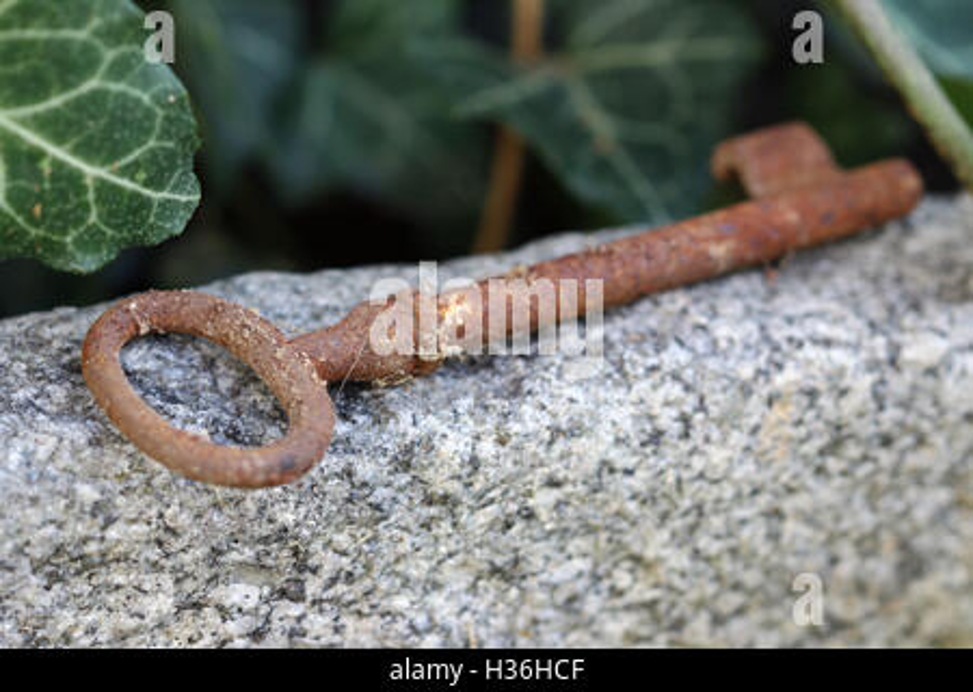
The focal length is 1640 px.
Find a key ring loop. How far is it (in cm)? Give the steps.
Pixel: (241, 344)
Edge pixels: (91, 329), (327, 446)
Apparent size = √((327 − 91)² + (446 − 329)²) = 263 px
Actual size ≈ 2.5 cm
Distance = focal length × actual size ÷ apparent size = 1640 × 2.5 ÷ 263 = 15.6 cm
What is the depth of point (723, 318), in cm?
18.6
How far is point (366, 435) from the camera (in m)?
0.165
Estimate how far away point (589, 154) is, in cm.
23.1
